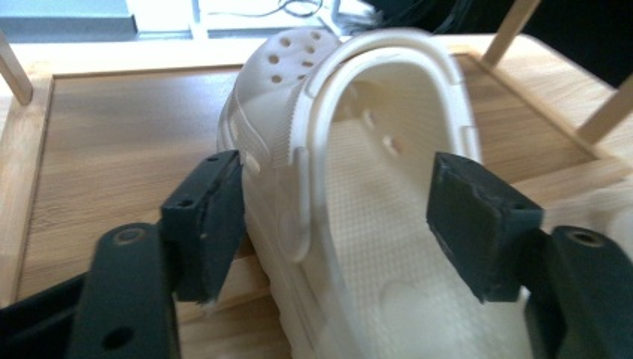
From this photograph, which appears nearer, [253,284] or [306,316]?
[306,316]

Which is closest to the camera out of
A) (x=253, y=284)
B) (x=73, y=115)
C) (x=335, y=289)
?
(x=335, y=289)

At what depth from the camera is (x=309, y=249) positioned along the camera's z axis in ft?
0.356

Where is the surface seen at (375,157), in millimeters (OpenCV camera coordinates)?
(38, -14, 208)

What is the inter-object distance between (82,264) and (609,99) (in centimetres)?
41.0

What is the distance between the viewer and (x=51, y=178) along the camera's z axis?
0.186 m

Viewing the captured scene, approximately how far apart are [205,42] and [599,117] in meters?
0.373

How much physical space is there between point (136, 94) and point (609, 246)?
11.00 inches

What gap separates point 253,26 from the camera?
65.43 inches

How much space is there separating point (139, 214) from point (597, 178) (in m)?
0.350

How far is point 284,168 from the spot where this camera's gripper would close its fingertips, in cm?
1.7

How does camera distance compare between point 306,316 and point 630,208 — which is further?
point 630,208

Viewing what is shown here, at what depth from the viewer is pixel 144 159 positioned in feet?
0.681

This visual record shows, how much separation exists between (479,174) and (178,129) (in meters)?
0.203

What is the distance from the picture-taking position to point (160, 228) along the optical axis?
74 millimetres

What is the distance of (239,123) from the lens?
6.53 inches

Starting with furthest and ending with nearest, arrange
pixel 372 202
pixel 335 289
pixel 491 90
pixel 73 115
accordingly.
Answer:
pixel 491 90, pixel 73 115, pixel 372 202, pixel 335 289

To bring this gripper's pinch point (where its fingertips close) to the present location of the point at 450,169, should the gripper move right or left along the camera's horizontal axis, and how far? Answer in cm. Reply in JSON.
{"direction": "right", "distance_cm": 3.5}

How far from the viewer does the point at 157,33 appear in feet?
4.670

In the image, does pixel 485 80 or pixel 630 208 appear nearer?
pixel 630 208

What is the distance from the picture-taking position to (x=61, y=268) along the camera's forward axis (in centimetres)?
15.5

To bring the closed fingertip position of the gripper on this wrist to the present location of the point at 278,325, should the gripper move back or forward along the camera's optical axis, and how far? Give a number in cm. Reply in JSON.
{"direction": "forward", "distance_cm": 5.2}

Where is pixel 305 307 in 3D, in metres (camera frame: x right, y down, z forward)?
(-0.004, 0.046, 0.117)

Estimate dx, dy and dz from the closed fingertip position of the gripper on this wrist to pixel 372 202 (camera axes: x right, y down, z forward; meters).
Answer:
(0.028, 0.018, 0.084)

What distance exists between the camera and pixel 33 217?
0.555 feet

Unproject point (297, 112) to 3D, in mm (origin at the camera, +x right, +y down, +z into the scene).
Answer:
(-6, -23, 109)

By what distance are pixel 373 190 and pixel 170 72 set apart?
0.200 metres
